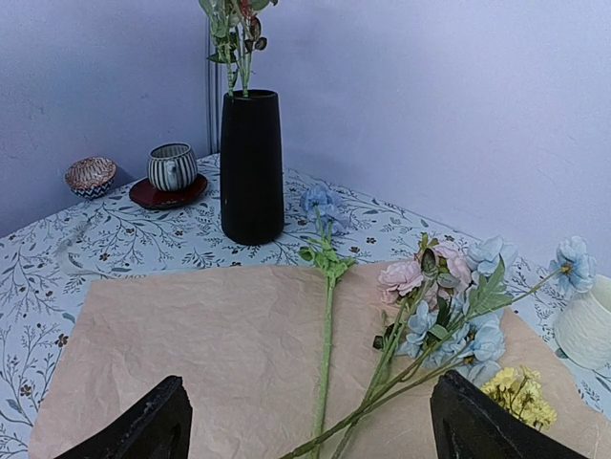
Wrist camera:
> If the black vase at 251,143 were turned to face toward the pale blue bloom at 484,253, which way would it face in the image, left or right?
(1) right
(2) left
(1)
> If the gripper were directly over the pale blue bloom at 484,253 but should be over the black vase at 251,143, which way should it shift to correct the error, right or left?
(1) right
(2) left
(2)
